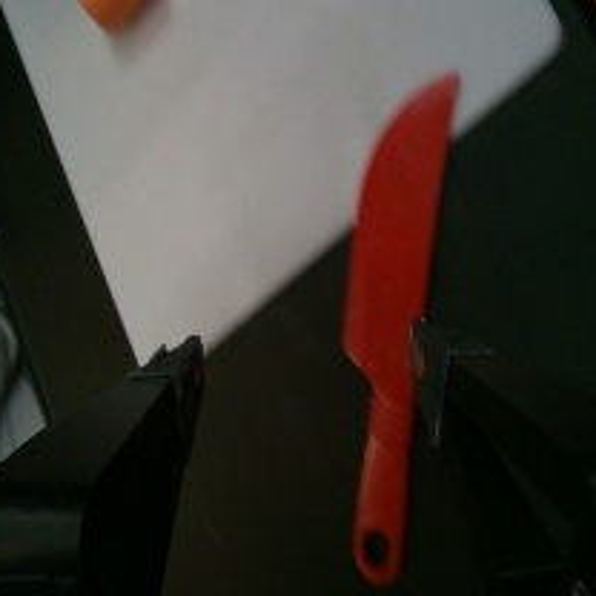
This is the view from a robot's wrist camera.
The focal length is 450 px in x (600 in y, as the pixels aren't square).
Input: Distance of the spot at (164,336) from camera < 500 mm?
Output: yes
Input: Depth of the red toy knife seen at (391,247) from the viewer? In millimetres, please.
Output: 230
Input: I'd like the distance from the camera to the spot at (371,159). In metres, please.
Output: 0.232
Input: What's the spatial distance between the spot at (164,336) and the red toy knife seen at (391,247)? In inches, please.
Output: 5.7
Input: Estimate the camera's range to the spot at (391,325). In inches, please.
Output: 9.1
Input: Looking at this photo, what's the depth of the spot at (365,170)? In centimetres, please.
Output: 23.0
